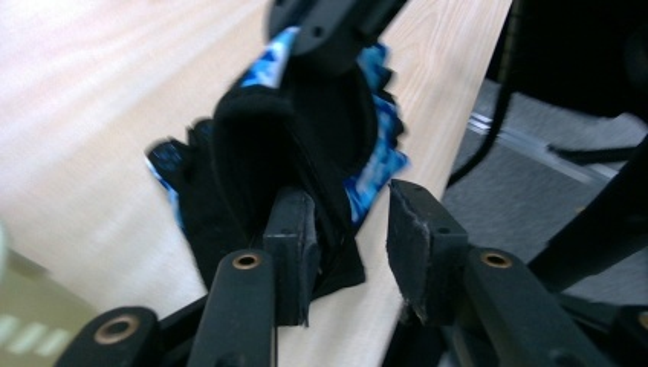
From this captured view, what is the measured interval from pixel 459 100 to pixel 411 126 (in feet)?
0.172

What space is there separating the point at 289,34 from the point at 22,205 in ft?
0.520

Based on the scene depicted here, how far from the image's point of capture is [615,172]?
111.3 cm

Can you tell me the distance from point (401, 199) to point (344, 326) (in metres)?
0.088

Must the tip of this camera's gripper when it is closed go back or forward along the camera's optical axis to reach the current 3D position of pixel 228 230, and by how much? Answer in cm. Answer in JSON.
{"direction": "forward", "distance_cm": 4.4}

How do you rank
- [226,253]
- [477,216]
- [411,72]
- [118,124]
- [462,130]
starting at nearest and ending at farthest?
1. [226,253]
2. [118,124]
3. [462,130]
4. [411,72]
5. [477,216]

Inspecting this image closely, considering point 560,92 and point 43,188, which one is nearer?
point 43,188

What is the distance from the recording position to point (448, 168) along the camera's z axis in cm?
21.2

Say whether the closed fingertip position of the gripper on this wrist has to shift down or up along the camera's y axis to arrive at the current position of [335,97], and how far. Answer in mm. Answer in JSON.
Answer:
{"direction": "up", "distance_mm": 34}

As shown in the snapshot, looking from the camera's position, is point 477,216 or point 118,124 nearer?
point 118,124

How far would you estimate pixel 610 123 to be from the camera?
1.274 m

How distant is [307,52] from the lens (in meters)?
0.087

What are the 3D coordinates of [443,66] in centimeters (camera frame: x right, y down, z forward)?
(9.7, -9.5, 26.8)

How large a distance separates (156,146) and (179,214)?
0.147 ft

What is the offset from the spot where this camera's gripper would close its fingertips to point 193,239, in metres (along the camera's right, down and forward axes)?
(-0.071, 0.019, 0.042)

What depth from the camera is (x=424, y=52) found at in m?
0.274

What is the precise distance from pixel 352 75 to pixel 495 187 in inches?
41.57

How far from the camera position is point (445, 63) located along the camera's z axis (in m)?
0.270

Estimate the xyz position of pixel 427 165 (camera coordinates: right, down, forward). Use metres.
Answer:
(0.066, -0.011, 0.211)

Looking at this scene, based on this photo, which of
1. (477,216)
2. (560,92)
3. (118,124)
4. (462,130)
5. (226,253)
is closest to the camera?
(226,253)

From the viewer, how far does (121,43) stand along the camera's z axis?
22.5cm

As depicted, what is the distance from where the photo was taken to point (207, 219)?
15.9 centimetres

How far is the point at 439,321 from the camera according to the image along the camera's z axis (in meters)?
0.075

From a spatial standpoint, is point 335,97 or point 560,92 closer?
point 335,97

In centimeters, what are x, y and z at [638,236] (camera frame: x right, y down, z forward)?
(29.4, 4.9, 30.8)

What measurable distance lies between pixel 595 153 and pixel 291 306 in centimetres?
130.2

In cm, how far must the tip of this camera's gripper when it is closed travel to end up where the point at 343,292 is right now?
6.5
